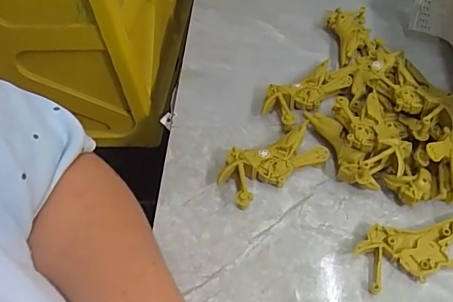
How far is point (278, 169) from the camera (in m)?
0.395
